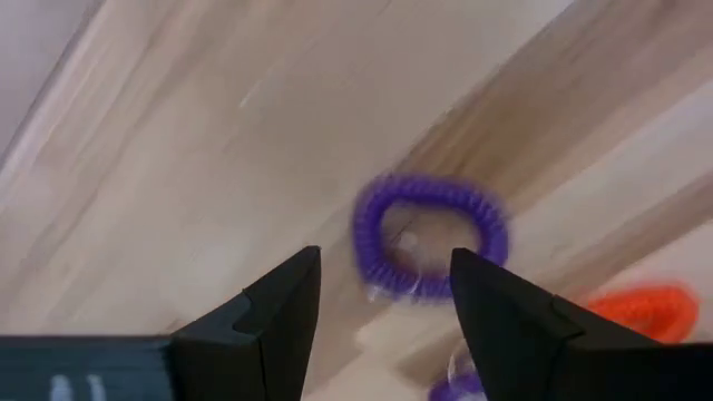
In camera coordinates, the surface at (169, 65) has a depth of 106 millimetres.
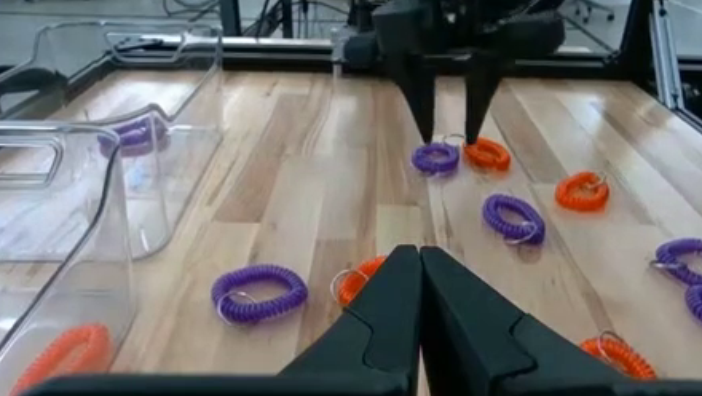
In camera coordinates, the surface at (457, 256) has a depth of 354 millimetres.
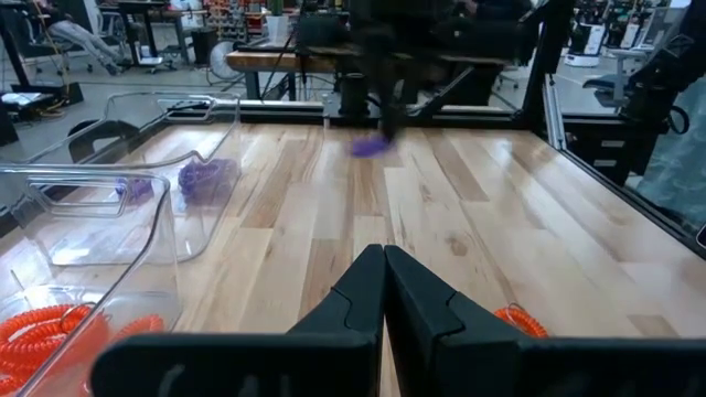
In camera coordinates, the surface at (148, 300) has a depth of 265 millimetres.
